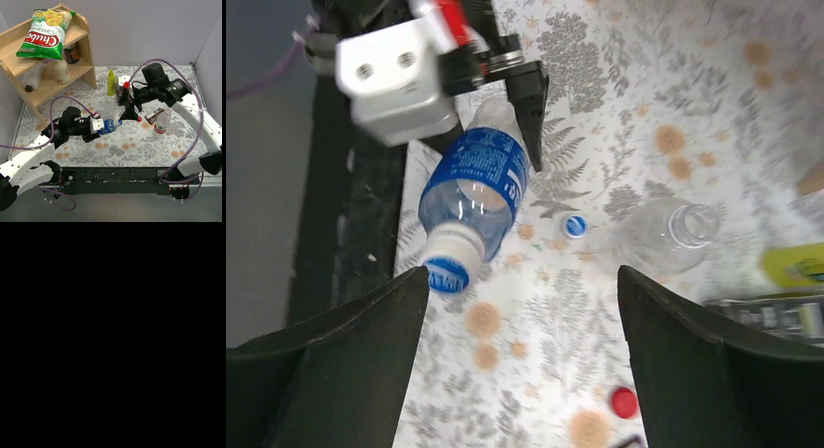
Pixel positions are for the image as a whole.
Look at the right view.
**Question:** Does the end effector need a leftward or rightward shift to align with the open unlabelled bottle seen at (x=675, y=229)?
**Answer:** right

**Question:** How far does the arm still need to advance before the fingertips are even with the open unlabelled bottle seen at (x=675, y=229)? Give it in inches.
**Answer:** approx. 3.1 inches

